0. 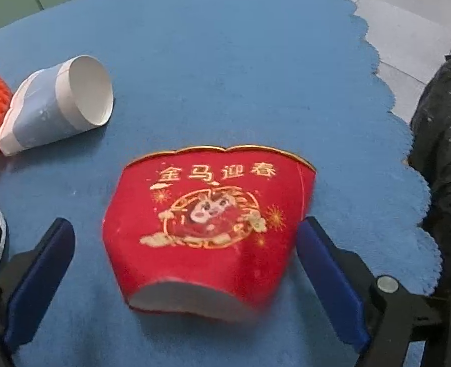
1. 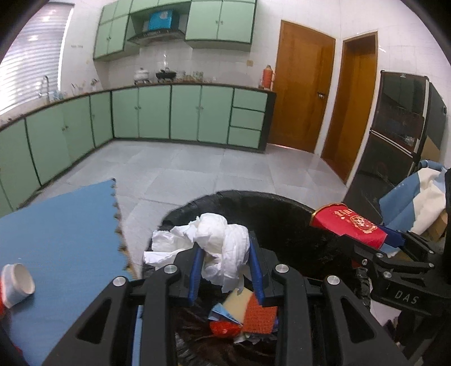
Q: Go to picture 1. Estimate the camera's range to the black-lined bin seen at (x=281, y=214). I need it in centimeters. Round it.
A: 33 cm
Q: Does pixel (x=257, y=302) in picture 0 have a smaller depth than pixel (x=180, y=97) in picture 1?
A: Yes
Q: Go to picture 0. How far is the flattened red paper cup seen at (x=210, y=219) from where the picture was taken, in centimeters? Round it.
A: 10 cm
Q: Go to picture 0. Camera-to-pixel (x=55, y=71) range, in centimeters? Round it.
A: 17 cm
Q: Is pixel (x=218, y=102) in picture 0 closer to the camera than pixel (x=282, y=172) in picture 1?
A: Yes
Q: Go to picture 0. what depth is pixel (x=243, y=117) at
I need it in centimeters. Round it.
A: 18 cm
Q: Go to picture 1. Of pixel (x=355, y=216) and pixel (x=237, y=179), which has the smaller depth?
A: Pixel (x=355, y=216)
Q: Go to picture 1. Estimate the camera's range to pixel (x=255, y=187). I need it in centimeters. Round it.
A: 137 cm
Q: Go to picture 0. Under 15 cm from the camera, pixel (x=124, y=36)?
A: No
